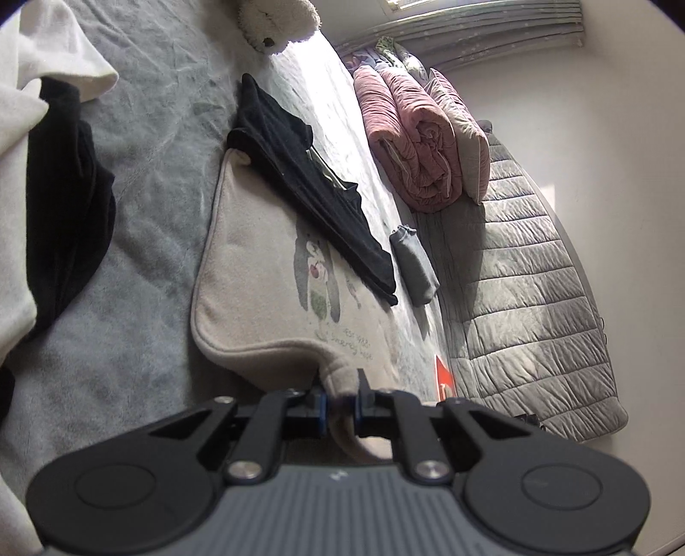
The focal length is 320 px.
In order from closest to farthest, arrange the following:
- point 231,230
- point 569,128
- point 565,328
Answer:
1. point 231,230
2. point 565,328
3. point 569,128

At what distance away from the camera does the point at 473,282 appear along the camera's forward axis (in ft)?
3.72

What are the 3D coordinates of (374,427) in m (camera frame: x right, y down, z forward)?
(0.012, 0.042, 0.100)

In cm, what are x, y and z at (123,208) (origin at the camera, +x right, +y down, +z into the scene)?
(-11.3, -4.9, 13.7)

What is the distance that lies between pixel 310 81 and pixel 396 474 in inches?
28.89

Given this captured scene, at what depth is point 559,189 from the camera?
49.20 inches

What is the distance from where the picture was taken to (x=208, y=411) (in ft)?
0.29

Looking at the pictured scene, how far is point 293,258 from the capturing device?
295 millimetres

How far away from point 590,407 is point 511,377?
337mm

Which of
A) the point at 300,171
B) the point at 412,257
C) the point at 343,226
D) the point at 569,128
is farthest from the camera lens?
the point at 569,128

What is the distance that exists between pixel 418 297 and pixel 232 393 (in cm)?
66.0

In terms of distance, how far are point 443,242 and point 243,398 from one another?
1.23 meters

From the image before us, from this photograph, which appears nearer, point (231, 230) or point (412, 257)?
point (231, 230)

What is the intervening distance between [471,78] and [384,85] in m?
1.44

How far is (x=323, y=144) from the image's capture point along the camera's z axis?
51.3cm

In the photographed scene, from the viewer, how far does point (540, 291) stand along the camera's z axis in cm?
104.9

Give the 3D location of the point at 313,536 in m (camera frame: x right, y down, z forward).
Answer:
(-0.004, 0.040, 0.043)

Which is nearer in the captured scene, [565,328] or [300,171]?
[300,171]

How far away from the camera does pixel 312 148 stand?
0.43 m

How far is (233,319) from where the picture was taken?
196 mm

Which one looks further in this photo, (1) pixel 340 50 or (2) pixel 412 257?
(1) pixel 340 50

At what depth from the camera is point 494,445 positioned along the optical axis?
0.213 feet

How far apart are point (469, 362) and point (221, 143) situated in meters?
1.01
